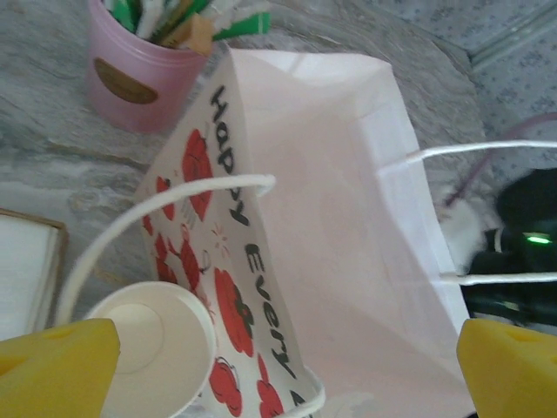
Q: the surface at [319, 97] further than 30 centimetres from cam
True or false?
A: false
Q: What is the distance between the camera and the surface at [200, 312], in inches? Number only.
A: 9.6
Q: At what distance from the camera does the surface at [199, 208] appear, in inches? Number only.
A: 8.5
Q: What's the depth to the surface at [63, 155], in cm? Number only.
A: 34.4
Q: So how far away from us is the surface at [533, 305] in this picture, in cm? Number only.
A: 25.8
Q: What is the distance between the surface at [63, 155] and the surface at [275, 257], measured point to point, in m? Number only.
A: 0.240
